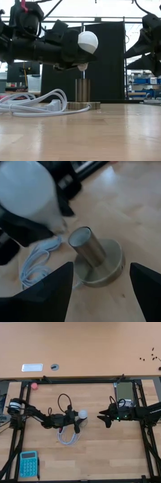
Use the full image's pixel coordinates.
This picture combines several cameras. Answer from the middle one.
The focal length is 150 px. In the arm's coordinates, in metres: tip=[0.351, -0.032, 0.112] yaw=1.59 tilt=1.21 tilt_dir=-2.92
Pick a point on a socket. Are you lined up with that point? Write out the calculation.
Socket: at (97, 257)
Where the gripper would land if lowered vertically: (141, 317)
Offset right in the picture ≈ -0.038 m
Offset up in the picture ≈ 0.087 m
Picture right, in the arm's axes = (cos(yaw), sin(yaw)) = (cos(1.59), sin(1.59)) = (-0.019, 1.000)
Picture up, in the arm's axes = (-sin(yaw), cos(yaw)) = (-1.000, -0.019)
Move = offset right · picture right + offset up · picture up = -0.038 · (-0.019, 1.000) + 0.087 · (-1.000, -0.019) = (-0.086, -0.040) m
New position = tip + move = (0.351, -0.032) + (-0.086, -0.040) = (0.265, -0.072) m
Distance to move = √((-0.086)² + (-0.040)²) = 0.095 m
Lined up (within 0.02 m)? 0.095 ≥ 0.02, so no
